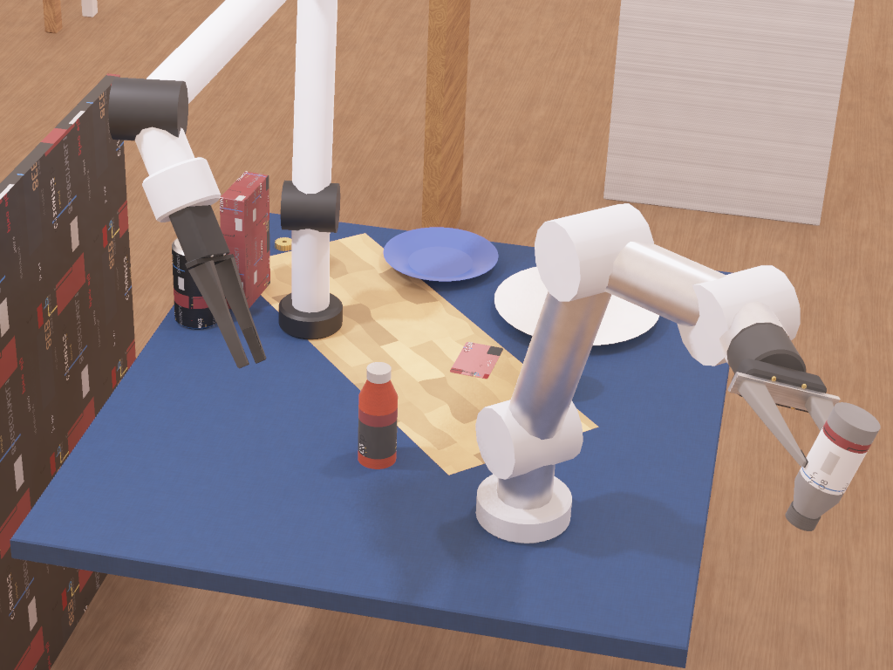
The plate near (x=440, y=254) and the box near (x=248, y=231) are thirty-four centimetres apart.
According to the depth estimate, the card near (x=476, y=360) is two hundred fifty-three centimetres from the camera.
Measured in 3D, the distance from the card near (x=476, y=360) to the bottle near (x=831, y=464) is ninety-three centimetres.
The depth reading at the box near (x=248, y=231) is two hundred fifty-seven centimetres.
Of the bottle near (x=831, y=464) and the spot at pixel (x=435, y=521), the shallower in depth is the bottle near (x=831, y=464).
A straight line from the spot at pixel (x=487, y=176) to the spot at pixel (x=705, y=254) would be sixty-two centimetres long.
